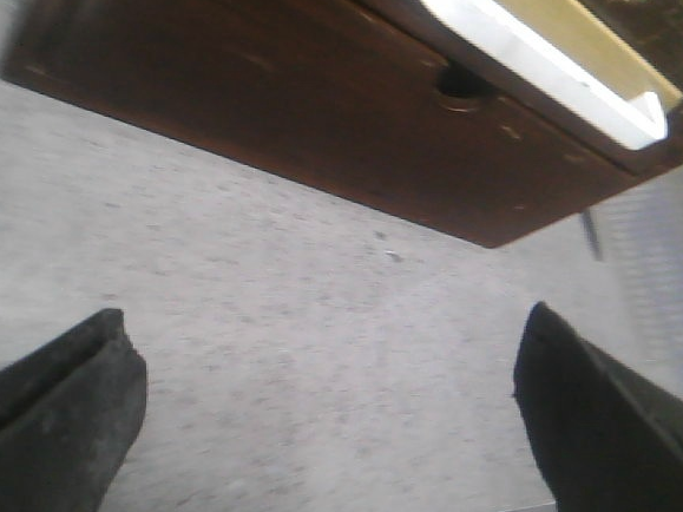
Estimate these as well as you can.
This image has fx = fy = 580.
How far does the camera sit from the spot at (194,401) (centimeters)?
24.3 cm.
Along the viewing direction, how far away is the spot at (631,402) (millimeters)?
78 mm.
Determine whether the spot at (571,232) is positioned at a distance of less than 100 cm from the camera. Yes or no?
Yes.
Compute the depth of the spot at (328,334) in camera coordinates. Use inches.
12.0 in.
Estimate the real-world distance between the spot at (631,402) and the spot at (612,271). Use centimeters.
56.2 cm.
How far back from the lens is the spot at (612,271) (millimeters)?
589 mm.
